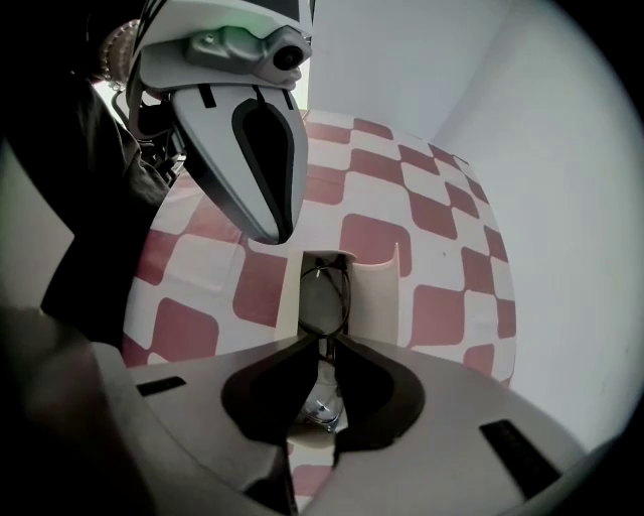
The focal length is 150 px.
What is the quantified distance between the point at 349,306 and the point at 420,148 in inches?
13.85

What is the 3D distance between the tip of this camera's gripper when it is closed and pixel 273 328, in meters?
0.04

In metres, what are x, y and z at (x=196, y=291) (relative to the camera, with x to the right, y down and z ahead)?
(-0.128, 0.034, 0.126)

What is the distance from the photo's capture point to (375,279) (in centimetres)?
14.4

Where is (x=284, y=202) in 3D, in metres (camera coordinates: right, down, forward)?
(-0.026, -0.038, 0.096)

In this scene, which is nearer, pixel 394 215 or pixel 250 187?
pixel 250 187

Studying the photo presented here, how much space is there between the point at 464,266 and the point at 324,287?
0.643 ft

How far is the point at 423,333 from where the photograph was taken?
0.441 feet

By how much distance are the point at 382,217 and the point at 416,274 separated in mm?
78

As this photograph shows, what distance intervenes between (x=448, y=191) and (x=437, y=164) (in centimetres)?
7.9

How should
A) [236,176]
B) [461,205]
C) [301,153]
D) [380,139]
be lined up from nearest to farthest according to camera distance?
[236,176], [301,153], [461,205], [380,139]

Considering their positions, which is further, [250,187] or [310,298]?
[310,298]

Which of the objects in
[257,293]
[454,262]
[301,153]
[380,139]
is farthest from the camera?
[380,139]

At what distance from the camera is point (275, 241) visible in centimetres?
9.7

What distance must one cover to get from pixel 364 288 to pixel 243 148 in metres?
0.14

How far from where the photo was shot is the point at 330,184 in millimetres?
183

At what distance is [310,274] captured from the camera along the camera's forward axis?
0.15 meters

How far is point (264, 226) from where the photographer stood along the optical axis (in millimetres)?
86

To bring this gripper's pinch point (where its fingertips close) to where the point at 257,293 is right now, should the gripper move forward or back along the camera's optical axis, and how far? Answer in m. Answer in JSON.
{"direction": "forward", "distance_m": 0.026}

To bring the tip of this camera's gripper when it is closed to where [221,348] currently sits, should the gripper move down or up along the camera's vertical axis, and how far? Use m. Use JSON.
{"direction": "down", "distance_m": 0.030}

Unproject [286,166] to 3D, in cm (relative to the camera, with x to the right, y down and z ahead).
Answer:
(-2.6, -6.3, 9.4)

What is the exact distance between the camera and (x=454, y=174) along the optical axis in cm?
23.8

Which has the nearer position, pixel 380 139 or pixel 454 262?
pixel 454 262

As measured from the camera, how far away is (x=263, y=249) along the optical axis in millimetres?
147

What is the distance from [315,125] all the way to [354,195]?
0.19m

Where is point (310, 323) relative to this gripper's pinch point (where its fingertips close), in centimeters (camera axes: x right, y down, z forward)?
(-0.6, 0.9, 3.1)

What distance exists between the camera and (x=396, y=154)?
0.23 m
